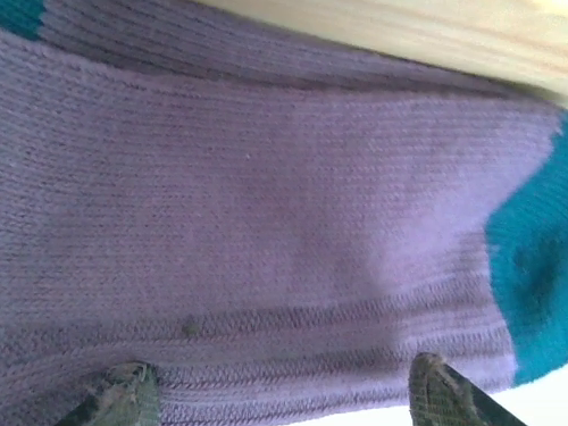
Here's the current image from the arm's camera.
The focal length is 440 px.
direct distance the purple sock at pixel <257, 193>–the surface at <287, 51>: 0.027 meters.
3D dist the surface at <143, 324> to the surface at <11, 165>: 0.037 meters.
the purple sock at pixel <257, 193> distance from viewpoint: 0.088 meters.
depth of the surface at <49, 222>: 0.076 meters.
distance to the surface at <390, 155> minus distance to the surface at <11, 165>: 0.021 meters.
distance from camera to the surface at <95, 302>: 0.082 meters.
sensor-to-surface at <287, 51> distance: 0.083 meters.
